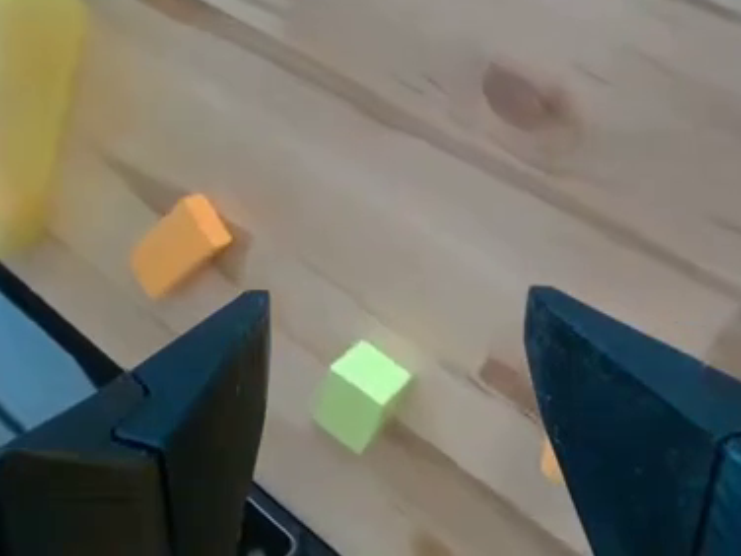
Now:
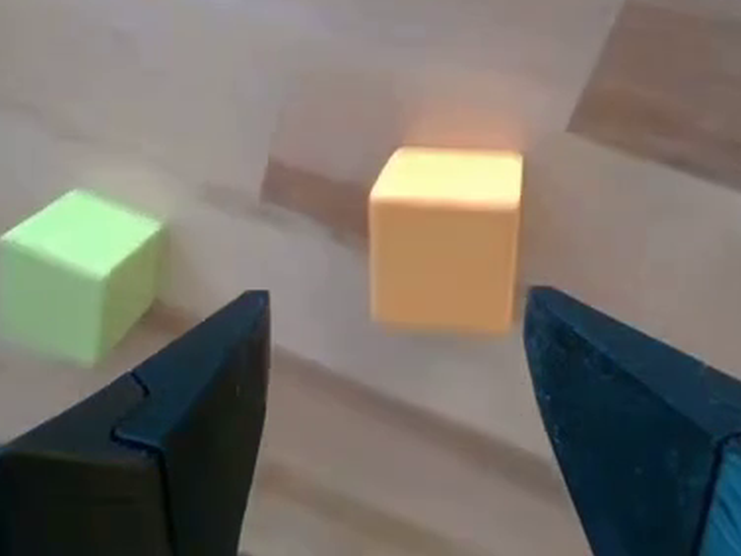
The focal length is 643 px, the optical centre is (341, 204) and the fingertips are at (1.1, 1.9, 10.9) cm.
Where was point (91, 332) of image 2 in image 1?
[367, 436]
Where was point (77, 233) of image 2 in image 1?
[369, 373]
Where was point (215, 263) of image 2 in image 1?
[440, 407]
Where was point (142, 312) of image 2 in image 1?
[385, 426]
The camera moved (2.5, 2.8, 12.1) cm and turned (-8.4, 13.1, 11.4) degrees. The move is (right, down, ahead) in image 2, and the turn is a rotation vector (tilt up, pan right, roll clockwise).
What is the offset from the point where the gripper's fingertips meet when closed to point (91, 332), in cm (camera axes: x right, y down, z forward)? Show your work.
Same point in image 1: (367, 436)
Lens distortion: small
With the camera's turn undone = (367, 436) rotated by (8.4, -13.1, -11.4) degrees = (256, 341)
Parallax in x = 256 − 91 = 165 px
Pixels from centre = 256 − 341 = -85 px
Depth = (focal length × move right − pixels from centre × move ahead) ÷ parallax = (643 × 2.5 − (-85) × 12.1) ÷ 165 = (1607.5 − (-1028.5)) ÷ 165 = 2636 ÷ 165 = 16.0 cm
Right of the camera = (x − centre x) × depth ÷ focal length = (91 − 341) × 16.0 ÷ 643 = -6.2 cm
Down from the camera = (y − centre y) × depth ÷ focal length = (332 − 204) × 16.0 ÷ 643 = 3.2 cm
From the fingertips = (right, down, depth) − fingertips = (-6.2, 3.2, 16.0) − (1.1, 1.9, 10.9) = (-7.3, 1.3, 5.1) cm
If I closed now, would that point be between the fingertips? no
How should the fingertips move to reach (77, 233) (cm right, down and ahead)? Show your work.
Same point in image 1: (369, 373)
Lens distortion: small
With the camera's turn undone = (369, 373) rotated by (8.4, -13.1, -11.4) degrees = (246, 283)
Parallax in x = 246 − 77 = 169 px
Pixels from centre = 246 − 341 = -95 px
Depth = (focal length × move right − pixels from centre × move ahead) ÷ parallax = (643 × 2.5 − (-95) × 12.1) ÷ 169 = (1607.5 − (-1149.5)) ÷ 169 = 2757 ÷ 169 = 16.3 cm
Right of the camera = (x − centre x) × depth ÷ focal length = (77 − 341) × 16.3 ÷ 643 = -6.7 cm
Down from the camera = (y − centre y) × depth ÷ focal length = (233 − 204) × 16.3 ÷ 643 = 0.7 cm
From the fingertips = (right, down, depth) − fingertips = (-6.7, 0.7, 16.3) − (1.1, 1.9, 10.9) = (-7.8, -1.2, 5.4) cm
If I closed now, would that point be between the fingertips? no
